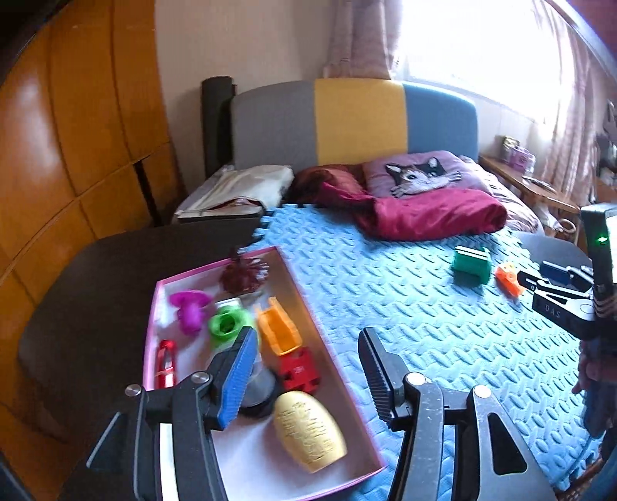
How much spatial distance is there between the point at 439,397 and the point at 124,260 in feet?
2.02

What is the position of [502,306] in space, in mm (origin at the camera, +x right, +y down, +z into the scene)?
(279, 53, 248)

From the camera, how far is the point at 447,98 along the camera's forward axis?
0.68 meters

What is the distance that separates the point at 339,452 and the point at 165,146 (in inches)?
58.60

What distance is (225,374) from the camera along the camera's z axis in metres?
0.08

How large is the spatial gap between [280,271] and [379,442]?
237 millimetres

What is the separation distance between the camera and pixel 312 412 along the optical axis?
0.532ft

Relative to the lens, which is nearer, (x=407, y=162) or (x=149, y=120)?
(x=407, y=162)

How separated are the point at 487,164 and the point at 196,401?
1.44 m

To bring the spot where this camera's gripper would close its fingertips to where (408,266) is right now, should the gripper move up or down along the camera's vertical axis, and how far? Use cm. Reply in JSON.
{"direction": "up", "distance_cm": 3.9}

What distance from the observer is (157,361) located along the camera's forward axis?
20.8 cm

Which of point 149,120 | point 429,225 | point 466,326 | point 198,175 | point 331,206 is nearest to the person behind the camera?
point 466,326

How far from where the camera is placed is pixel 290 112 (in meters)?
0.82

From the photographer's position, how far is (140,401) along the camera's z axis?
2.23 inches

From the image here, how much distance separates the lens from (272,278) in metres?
0.32

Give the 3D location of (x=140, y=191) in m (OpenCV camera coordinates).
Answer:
(-0.818, -0.384, 0.918)

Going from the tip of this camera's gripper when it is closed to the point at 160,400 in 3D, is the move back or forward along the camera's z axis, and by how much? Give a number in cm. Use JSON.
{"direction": "back", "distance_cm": 6.7}

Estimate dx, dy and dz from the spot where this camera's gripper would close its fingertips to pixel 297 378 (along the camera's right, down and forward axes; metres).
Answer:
(-0.007, 0.063, 0.065)

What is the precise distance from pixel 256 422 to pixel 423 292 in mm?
250

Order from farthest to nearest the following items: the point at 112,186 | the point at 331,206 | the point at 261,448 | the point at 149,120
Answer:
the point at 149,120, the point at 112,186, the point at 331,206, the point at 261,448

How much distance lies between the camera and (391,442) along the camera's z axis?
155mm

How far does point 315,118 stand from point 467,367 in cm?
95.5

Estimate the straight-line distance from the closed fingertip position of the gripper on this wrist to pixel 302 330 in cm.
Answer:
11.9

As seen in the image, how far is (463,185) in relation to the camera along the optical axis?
558 millimetres

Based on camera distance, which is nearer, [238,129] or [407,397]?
[407,397]

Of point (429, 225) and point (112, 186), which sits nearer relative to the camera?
point (429, 225)

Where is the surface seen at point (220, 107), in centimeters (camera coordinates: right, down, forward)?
(-40.7, -76.5, 87.7)
